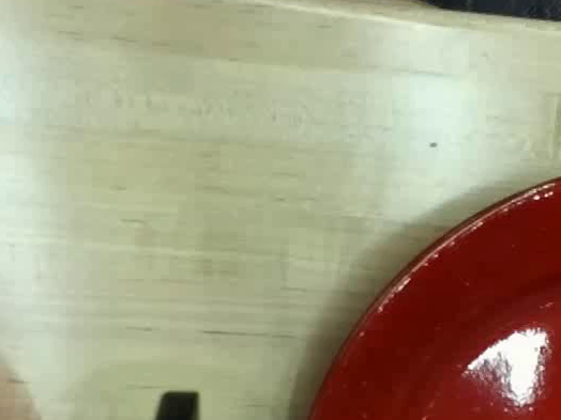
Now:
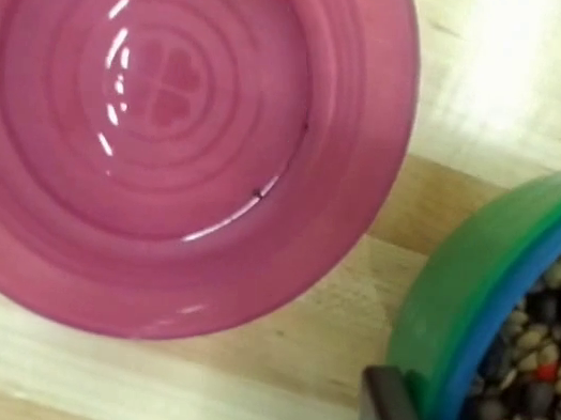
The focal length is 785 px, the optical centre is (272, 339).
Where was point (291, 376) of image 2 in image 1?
out of view
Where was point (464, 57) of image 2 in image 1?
[41, 396]
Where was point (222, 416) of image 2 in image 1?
out of view
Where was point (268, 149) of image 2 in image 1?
out of view
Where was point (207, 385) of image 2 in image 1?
out of view
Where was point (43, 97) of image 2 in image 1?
out of view
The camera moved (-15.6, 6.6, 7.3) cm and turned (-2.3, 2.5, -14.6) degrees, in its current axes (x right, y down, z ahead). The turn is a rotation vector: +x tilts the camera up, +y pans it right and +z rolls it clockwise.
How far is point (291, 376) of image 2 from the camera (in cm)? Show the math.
Same point in image 1: out of view, so can't triangulate
Depth ≈ 24.4 cm
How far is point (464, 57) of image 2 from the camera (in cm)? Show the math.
Same point in image 1: (41, 396)
Lens distortion: small
Corrected for the turn = (41, 396) rotated by (2.3, -2.5, 14.6) degrees = (1, 300)
Parallax in x = 1 − 464 = -463 px
Pixels from centre = 1 − 272 = -271 px
Depth = (focal length × move right − pixels from centre × move ahead) / parallax = (785 × (-15.6) − (-271) × 7.3) / (-463) = (-12246 − (-1978.3)) / (-463) = -10267.7 / (-463) = 22.2 cm
